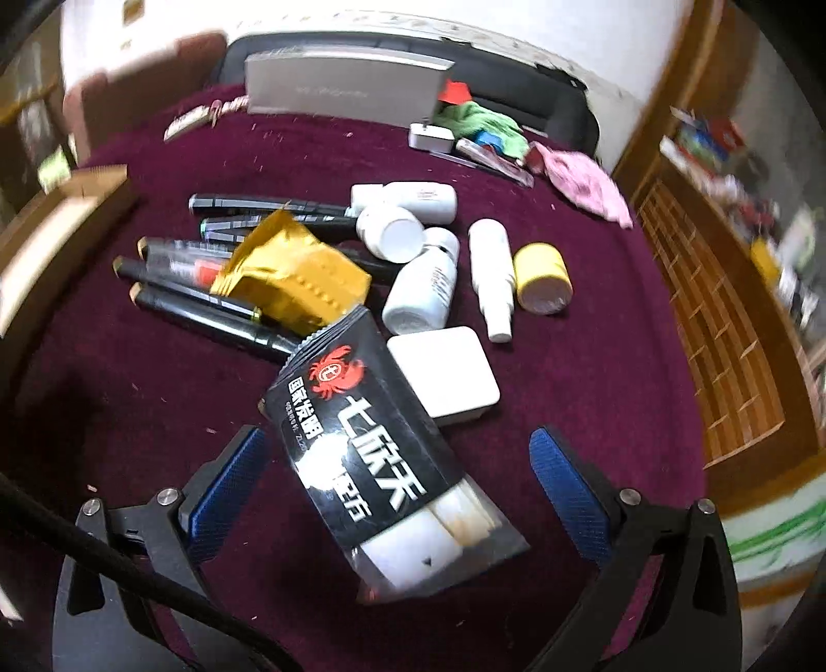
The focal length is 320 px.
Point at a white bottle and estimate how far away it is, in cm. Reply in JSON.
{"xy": [419, 295], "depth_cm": 16.4}
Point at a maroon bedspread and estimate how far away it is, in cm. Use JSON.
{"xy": [164, 400], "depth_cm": 13.9}
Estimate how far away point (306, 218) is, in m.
0.213
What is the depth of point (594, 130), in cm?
99.0
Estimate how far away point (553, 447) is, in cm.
9.1
